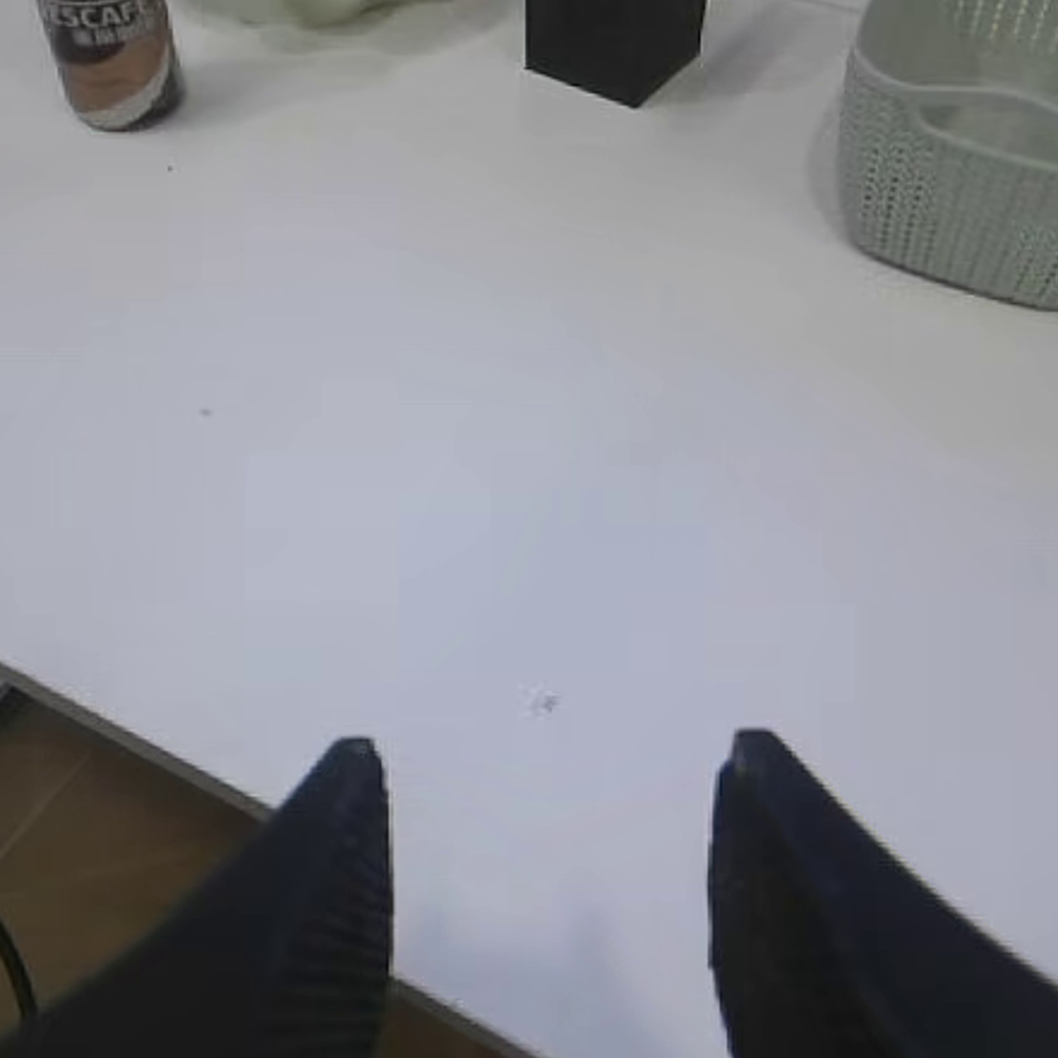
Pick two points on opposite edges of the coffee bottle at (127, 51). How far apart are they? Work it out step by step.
Real span ≈ 5.4 cm
Edge pixels: (59, 65), (172, 42)
Span in the image = √((172 - 59)² + (65 - 42)²) = 115 px
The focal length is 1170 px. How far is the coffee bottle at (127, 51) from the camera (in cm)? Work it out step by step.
Distance from the camera = focal length · real span / span in the image = 1170 · 5.4 / 115 = 54.9 cm
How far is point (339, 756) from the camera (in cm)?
11.1
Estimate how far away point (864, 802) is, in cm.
36.7
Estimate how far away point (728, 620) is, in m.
0.410
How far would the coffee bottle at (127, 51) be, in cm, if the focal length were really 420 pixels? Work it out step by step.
Distance from the camera = focal length · real span / span in the image = 420 · 5.4 / 115 = 19.7 cm
